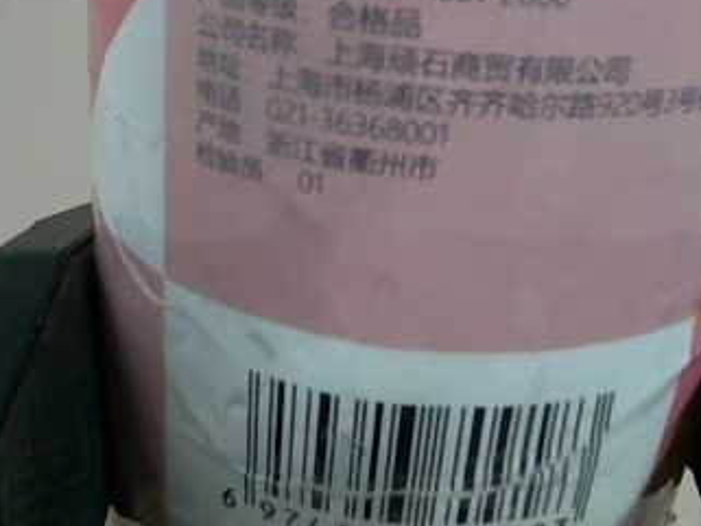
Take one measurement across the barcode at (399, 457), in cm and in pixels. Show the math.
True span ≈ 2.6 cm
Edge pixels: (248, 448), (597, 470)
Span in the image = √((597 - 248)² + (470 - 448)²) = 350 px
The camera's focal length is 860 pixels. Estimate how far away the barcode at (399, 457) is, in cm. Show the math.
Distance from the camera = focal length · true span / span in the image = 860 · 2.6 / 350 = 6.4 cm
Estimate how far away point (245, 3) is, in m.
0.056
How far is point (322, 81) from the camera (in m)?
0.056
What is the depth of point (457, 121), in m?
0.055
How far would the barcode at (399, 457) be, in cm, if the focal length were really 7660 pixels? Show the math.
Distance from the camera = focal length · true span / span in the image = 7660 · 2.6 / 350 = 56.9 cm
